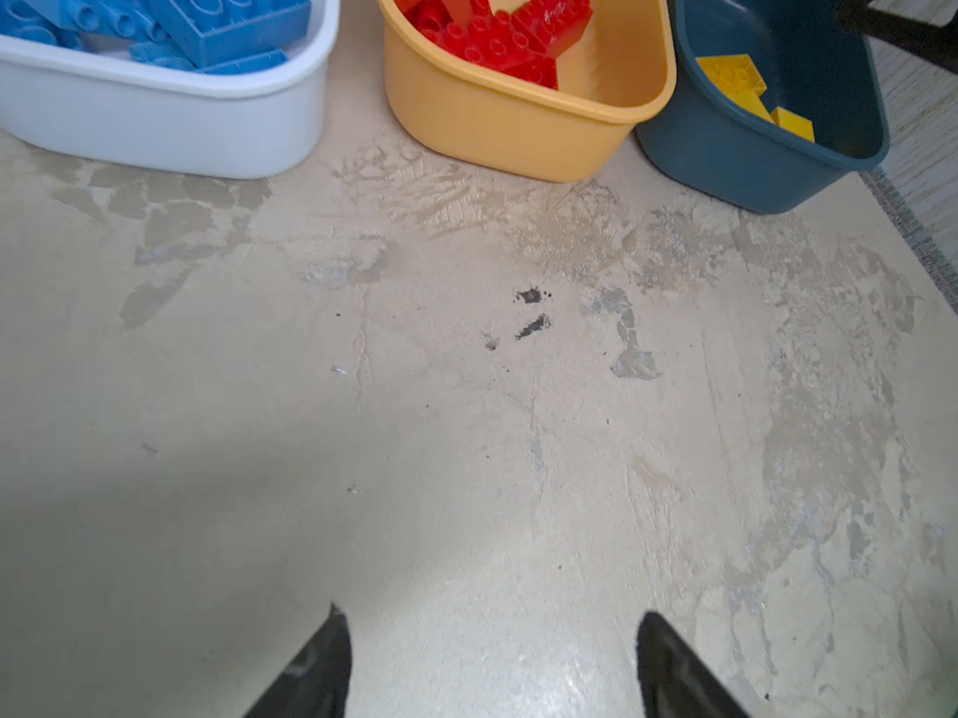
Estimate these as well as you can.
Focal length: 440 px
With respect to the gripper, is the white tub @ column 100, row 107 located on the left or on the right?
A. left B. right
A. left
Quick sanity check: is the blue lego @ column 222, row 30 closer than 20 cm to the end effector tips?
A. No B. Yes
A. No
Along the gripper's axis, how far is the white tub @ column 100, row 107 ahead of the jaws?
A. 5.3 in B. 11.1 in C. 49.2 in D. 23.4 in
A. 5.3 in
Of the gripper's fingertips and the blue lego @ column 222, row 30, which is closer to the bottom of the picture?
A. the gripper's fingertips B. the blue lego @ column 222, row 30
A. the gripper's fingertips
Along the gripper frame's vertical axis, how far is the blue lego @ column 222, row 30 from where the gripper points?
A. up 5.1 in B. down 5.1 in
A. up 5.1 in
